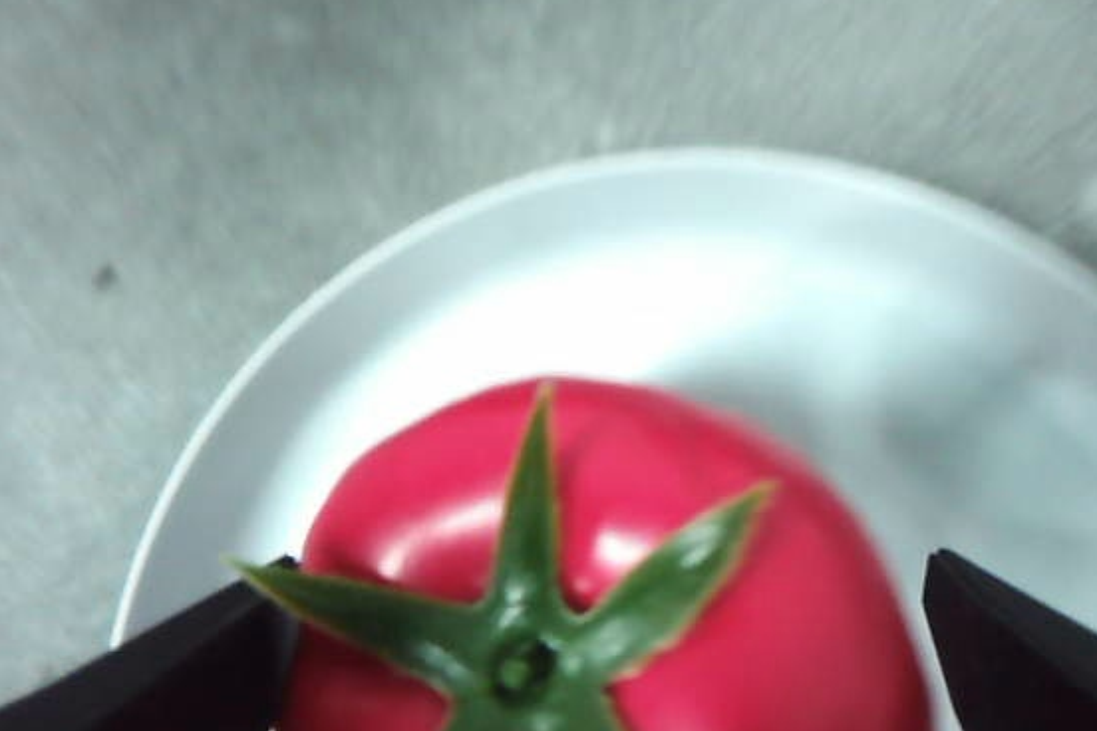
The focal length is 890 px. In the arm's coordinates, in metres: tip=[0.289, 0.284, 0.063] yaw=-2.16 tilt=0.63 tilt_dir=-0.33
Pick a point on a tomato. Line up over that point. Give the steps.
Tomato: at (601, 648)
Going straight down, the gripper lands at: (623, 581)
Error right in the picture ≈ 0.004 m
Error up in the picture ≈ -0.007 m
Picture right, in the arm's axes = (cos(yaw), sin(yaw)) = (cos(-2.16), sin(-2.16)) = (-0.556, -0.831)
Picture up, in the arm's axes = (-sin(yaw), cos(yaw)) = (0.831, -0.556)
Move = error right * picture right + error up * picture up = 0.004 * (-0.556, -0.831) + (-0.007) * (0.831, -0.556) = (-0.008, 0.001) m
Target = tip + move = (0.289, 0.284) + (-0.008, 0.001) = (0.281, 0.285) m
Distance to move = sqrt((-0.008)^2 + 0.001^2) = 0.008 m
Lined up already (within 0.02 m)? 0.008 < 0.02, so yes
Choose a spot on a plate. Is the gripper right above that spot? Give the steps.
Plate: at (760, 273)
Going straight down, the gripper lands at: (623, 581)
Error right in the picture ≈ 0.019 m
Error up in the picture ≈ 0.052 m
Picture right, in the arm's axes = (cos(yaw), sin(yaw)) = (cos(-2.16), sin(-2.16)) = (-0.556, -0.831)
Picture up, in the arm's axes = (-sin(yaw), cos(yaw)) = (0.831, -0.556)
Move = error right * picture right + error up * picture up = 0.019 * (-0.556, -0.831) + 0.052 * (0.831, -0.556) = (0.033, -0.045) m
Target = tip + move = (0.289, 0.284) + (0.033, -0.045) = (0.322, 0.239) m
Distance to move = sqrt(0.033^2 + (-0.045)^2) = 0.056 m
Lined up (within 0.02 m)? 0.056 >= 0.02, so no
